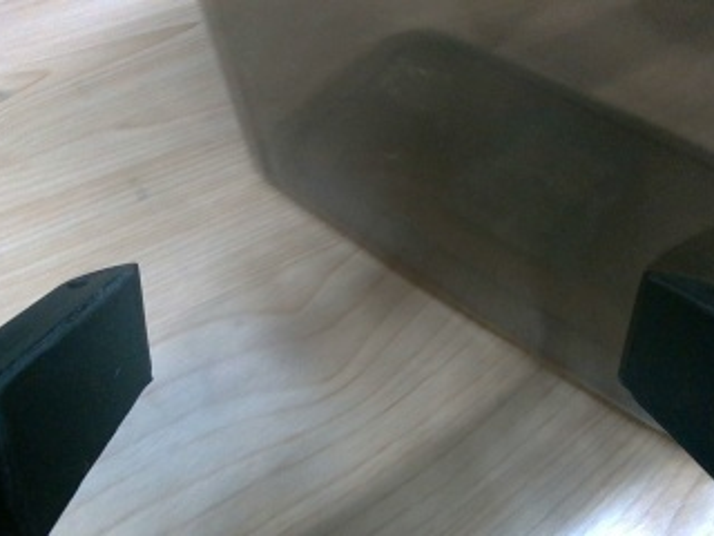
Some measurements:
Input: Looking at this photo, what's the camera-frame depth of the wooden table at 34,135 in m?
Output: 0.191 m
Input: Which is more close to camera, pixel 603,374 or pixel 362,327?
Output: pixel 603,374
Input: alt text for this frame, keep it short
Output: Gripper jaws near a shiny box-like object
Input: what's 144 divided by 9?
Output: 144 divided by 9 is 16.
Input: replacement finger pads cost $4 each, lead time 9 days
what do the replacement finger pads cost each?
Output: The replacement finger pads cost $4 each.
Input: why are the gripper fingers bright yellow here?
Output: They aren't, they're dark, nearly black
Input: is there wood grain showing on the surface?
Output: Yes, it's visible
